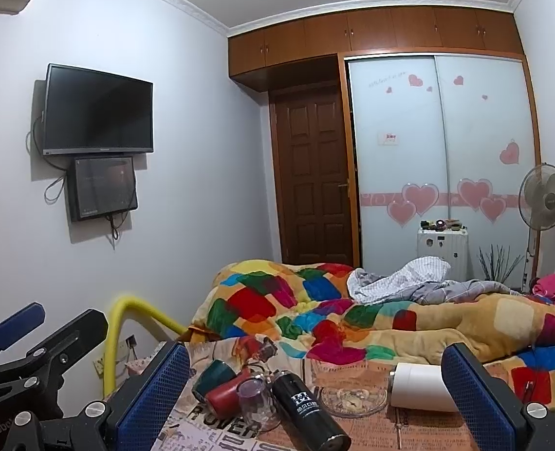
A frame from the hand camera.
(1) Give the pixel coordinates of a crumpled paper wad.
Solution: I can't tell, because I don't see any crumpled paper wad.
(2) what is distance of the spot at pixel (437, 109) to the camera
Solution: 195.4 cm
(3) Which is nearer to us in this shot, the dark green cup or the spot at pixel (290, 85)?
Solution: the dark green cup
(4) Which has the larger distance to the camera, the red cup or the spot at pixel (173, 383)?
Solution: the red cup
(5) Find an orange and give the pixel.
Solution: This photo doesn't show any orange.
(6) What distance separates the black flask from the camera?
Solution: 40.5 cm
